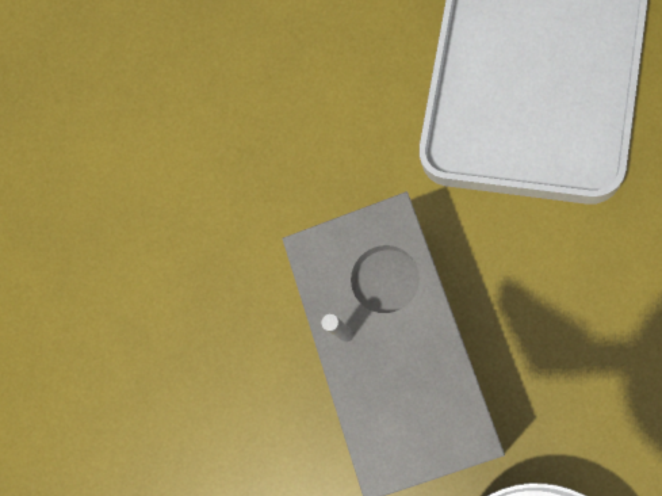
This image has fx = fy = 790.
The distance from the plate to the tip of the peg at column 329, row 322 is 1.4 in.
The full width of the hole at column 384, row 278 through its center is 1.2 in.
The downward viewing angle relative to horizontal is 72 deg.
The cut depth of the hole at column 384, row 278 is 0.3 in.
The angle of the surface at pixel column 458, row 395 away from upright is 90 deg.
